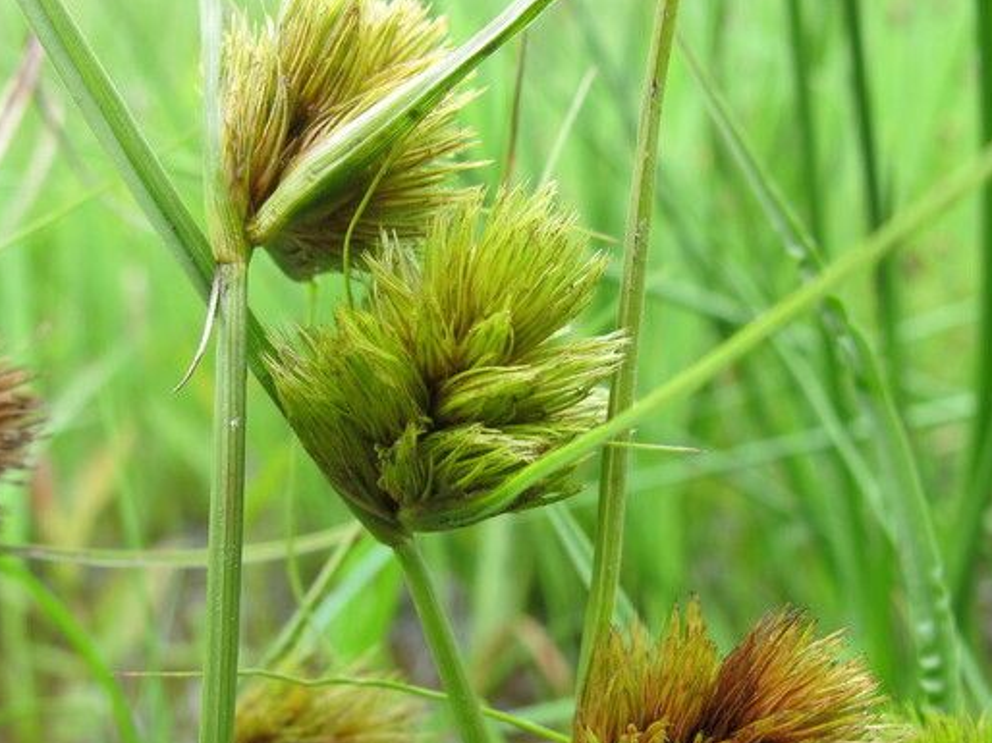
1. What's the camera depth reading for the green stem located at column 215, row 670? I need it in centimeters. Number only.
8.6
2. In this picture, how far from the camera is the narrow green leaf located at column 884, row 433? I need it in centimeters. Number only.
11.6
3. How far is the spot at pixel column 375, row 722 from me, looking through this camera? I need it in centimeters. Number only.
11.7
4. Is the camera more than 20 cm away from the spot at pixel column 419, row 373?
No.
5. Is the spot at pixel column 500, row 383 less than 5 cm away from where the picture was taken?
No.
